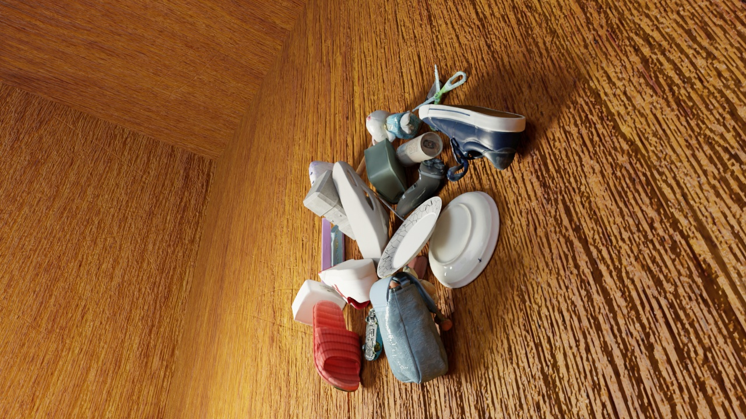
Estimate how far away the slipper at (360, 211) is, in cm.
118.3
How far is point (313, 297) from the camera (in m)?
1.264
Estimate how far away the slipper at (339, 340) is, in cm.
115.6
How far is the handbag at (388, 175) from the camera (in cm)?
121.1
